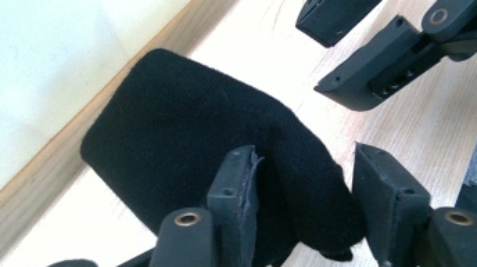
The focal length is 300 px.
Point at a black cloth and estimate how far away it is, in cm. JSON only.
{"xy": [182, 114], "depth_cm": 9.6}
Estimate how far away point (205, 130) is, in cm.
9.8
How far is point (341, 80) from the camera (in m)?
0.109
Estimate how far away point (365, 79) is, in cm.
10.8
